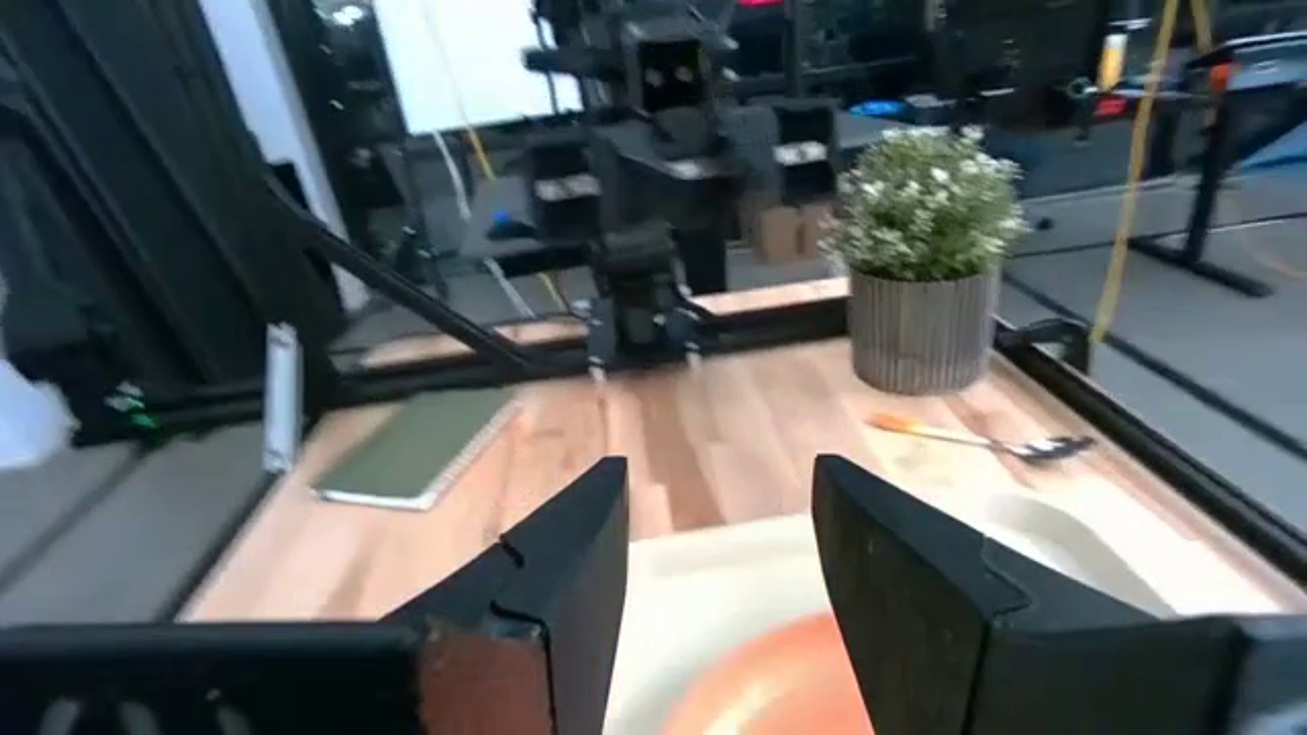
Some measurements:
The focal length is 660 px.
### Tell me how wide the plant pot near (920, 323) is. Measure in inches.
approx. 5.3 in

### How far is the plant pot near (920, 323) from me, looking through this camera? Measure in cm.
approx. 63.2 cm

